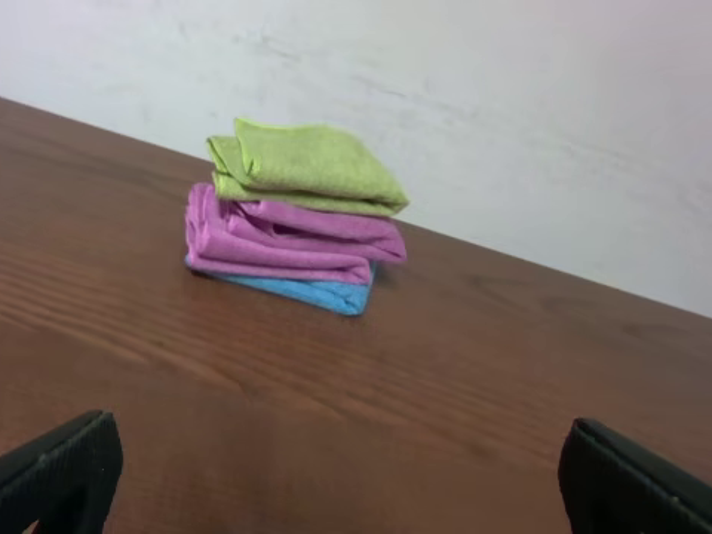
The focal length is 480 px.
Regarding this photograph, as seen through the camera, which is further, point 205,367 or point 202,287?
point 202,287

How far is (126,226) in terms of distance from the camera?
1.392 ft

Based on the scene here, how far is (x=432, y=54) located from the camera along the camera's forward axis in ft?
1.844

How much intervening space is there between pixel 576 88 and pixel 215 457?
55.5 cm

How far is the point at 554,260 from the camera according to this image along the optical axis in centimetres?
67.4

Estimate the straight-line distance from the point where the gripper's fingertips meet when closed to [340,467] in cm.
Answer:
20.7

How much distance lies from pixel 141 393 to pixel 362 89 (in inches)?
17.26

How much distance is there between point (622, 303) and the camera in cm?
62.6

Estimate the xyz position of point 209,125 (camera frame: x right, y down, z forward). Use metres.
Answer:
(-0.186, -0.180, 0.605)

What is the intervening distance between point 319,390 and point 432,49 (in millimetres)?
422

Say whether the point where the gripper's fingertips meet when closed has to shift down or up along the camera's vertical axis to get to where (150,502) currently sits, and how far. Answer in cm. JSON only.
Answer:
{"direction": "down", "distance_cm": 8.1}

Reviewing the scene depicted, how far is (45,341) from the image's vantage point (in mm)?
290

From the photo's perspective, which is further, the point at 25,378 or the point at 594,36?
the point at 594,36

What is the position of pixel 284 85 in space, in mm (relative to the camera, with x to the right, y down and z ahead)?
(-88, -220, 581)

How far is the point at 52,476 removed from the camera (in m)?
0.072

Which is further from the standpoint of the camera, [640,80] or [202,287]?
[640,80]

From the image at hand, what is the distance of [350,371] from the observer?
1.171 ft

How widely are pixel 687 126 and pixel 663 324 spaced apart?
240 mm

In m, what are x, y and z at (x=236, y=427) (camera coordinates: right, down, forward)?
(-0.071, 0.096, 0.283)

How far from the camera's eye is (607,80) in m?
0.568

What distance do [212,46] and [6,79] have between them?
271mm

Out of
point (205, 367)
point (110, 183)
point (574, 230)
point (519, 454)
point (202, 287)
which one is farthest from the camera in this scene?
point (574, 230)

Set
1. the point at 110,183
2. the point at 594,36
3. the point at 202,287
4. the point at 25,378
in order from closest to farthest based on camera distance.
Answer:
the point at 25,378, the point at 202,287, the point at 110,183, the point at 594,36

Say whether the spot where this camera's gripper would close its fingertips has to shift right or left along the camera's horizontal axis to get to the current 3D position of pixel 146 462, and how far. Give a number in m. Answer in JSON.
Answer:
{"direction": "left", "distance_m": 0.106}

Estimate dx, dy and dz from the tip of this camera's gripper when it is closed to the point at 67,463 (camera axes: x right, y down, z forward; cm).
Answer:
(-4.3, -0.2, -1.9)

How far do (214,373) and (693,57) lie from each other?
613 millimetres

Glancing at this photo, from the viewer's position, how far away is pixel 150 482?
0.239 m
